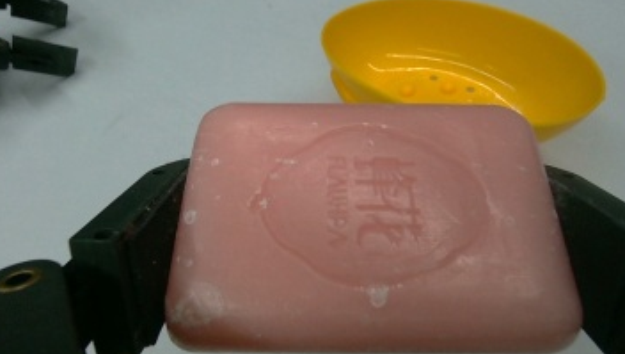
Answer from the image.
viewer distance to the spot at pixel [135, 57] ... 30.9 cm.
the spot at pixel [510, 289] depth (from camera) ... 6.8 cm.
viewer distance to the spot at pixel [25, 59] ... 28.1 cm.
the spot at pixel [167, 349] distance from lens ... 17.8 cm.
